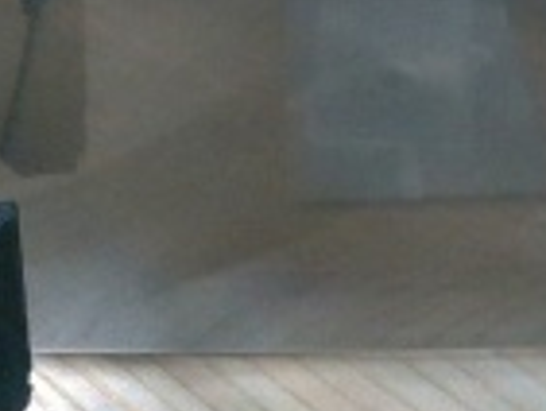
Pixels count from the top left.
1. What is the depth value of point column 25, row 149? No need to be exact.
0.09 metres
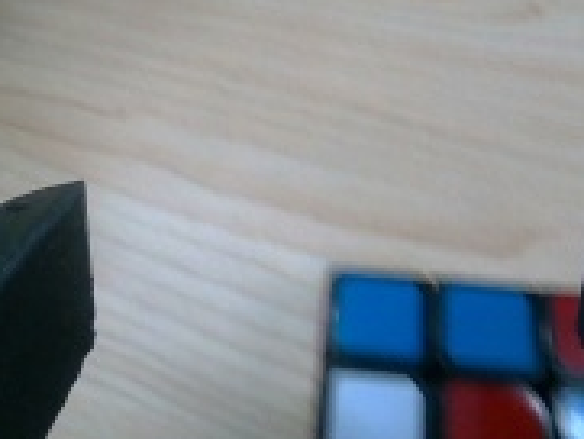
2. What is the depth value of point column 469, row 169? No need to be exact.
0.21 metres
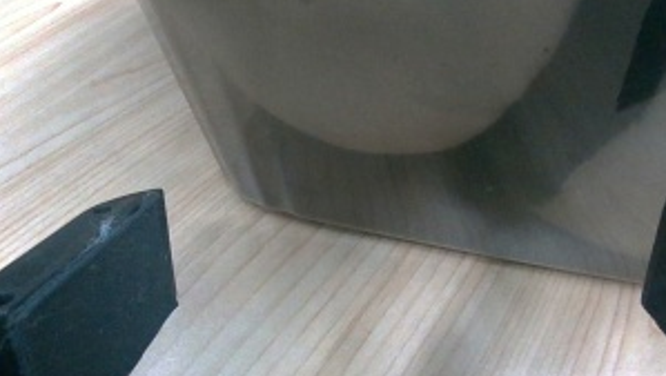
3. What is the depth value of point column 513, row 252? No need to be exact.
0.15 metres
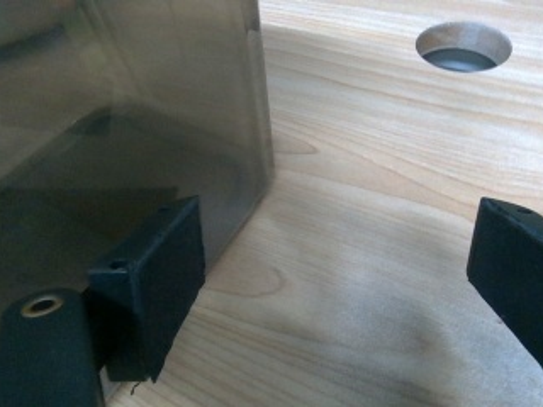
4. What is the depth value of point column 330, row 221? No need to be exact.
0.14 metres
